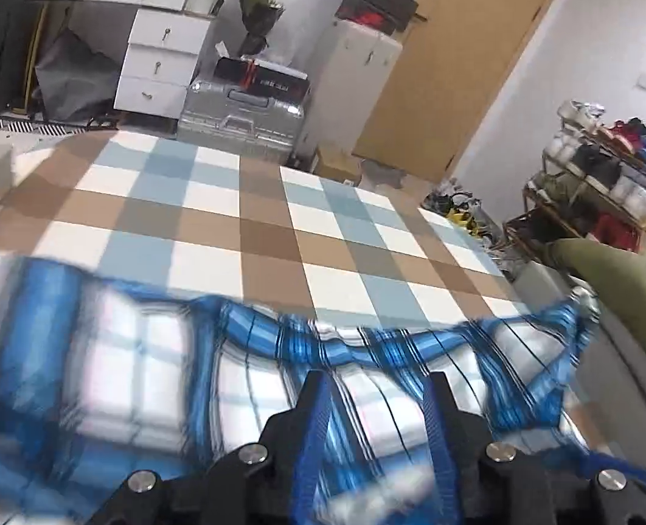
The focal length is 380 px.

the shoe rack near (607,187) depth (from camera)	4 ft.
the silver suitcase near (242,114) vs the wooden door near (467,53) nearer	The silver suitcase.
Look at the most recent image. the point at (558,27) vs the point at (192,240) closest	The point at (192,240).
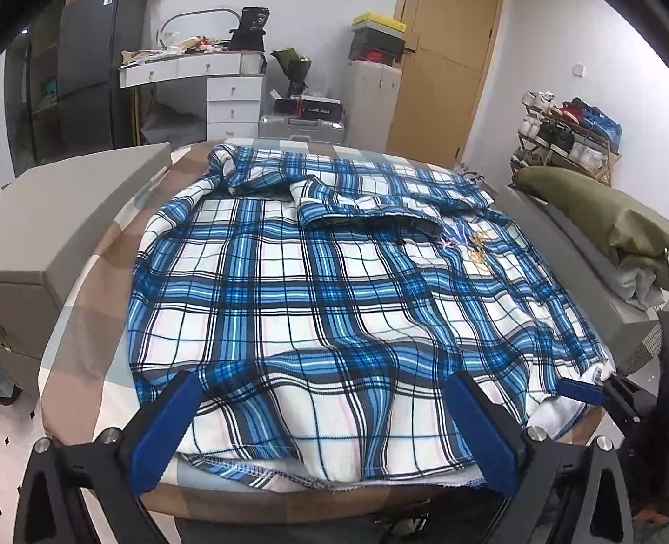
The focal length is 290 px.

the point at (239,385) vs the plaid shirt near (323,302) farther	The plaid shirt near (323,302).
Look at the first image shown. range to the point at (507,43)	6 ft.
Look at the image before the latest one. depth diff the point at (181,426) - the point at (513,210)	-6 ft.
